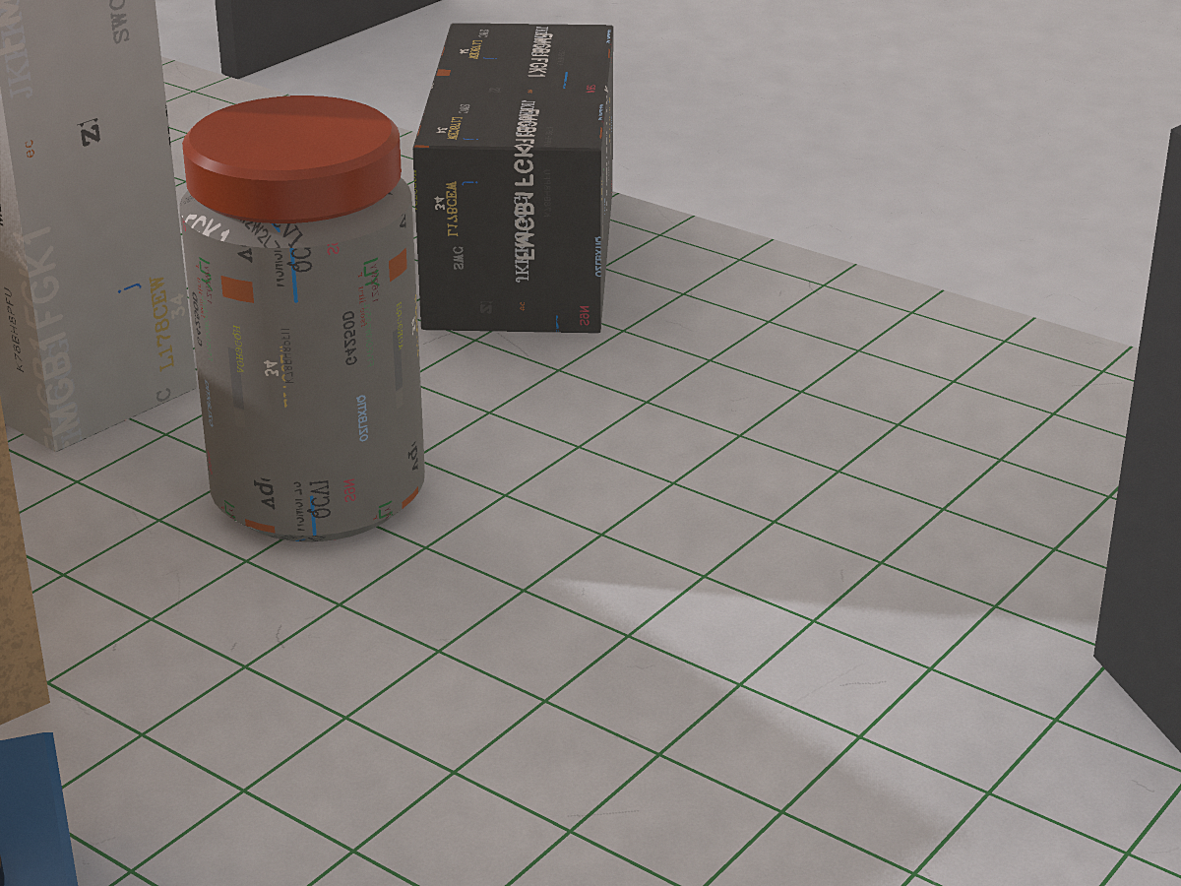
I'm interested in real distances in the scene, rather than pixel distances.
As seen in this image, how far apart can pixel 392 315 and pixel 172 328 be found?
11.9 cm

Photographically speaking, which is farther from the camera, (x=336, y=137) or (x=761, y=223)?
(x=761, y=223)

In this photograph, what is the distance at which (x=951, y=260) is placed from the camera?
2594 millimetres

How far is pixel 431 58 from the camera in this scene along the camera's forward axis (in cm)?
323.1

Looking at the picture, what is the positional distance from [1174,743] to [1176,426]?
0.268ft

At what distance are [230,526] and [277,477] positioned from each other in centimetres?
3.3

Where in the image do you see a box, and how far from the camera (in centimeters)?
(516,179), 68.4 centimeters

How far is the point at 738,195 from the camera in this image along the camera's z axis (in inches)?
109.07

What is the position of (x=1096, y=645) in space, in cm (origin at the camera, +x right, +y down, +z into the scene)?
(13.2, 5.3, 54.4)

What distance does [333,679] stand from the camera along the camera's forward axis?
0.542 m

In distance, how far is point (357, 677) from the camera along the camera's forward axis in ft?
1.780

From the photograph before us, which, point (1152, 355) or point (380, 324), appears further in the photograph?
point (380, 324)

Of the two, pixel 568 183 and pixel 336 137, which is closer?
pixel 336 137

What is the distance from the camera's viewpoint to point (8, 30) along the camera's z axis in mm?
578

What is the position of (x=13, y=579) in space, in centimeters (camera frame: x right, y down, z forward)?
(-14.1, 3.3, 51.1)

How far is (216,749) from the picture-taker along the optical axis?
0.517 metres

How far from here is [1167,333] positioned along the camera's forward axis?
1.601 ft

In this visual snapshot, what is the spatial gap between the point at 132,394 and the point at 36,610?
108mm
